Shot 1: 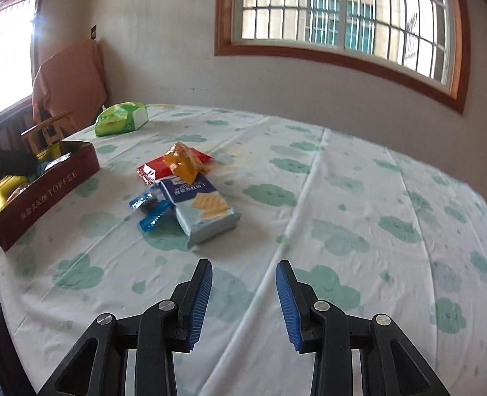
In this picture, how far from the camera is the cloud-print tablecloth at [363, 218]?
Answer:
23.1 cm
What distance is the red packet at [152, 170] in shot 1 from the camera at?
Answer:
28.2 cm
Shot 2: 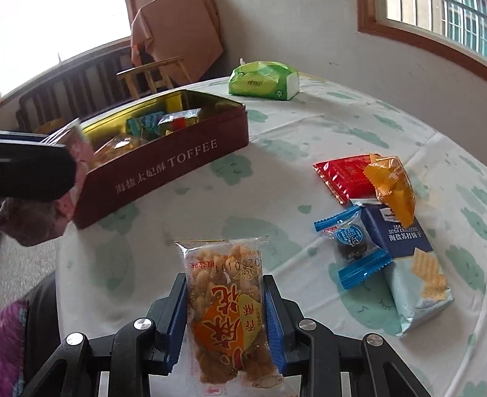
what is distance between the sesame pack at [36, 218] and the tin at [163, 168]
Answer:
17.8 cm
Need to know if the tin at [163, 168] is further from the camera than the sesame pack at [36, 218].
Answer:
yes
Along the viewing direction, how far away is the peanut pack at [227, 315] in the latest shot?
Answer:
9.6 cm
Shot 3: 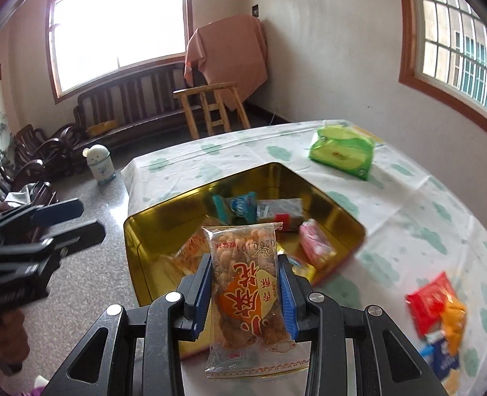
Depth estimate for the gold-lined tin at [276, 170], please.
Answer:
30.1 cm
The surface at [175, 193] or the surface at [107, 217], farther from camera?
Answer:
the surface at [107, 217]
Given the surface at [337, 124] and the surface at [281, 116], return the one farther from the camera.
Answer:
the surface at [281, 116]
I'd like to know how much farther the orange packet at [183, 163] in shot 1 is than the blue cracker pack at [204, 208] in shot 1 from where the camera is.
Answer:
3.9 cm
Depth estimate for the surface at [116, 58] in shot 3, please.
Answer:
175.0 cm
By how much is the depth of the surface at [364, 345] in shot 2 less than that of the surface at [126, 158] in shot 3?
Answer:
175.4 cm
